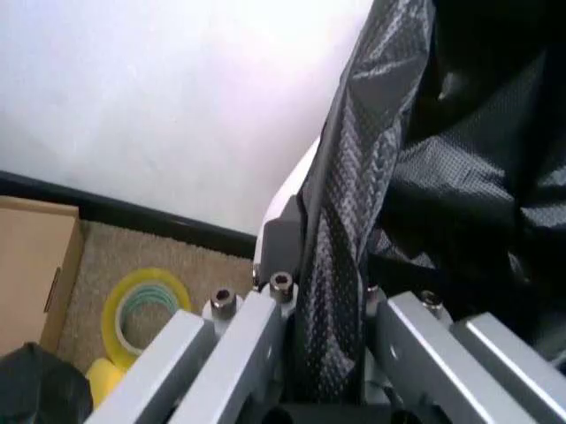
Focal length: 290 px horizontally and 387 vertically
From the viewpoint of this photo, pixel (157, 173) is 44.8 centimetres away.
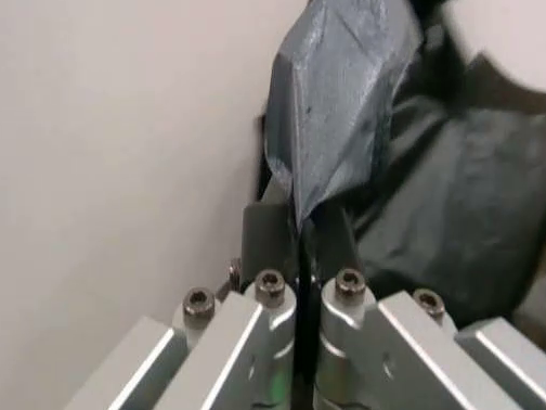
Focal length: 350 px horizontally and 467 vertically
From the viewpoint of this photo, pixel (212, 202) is 34.5 centimetres away.
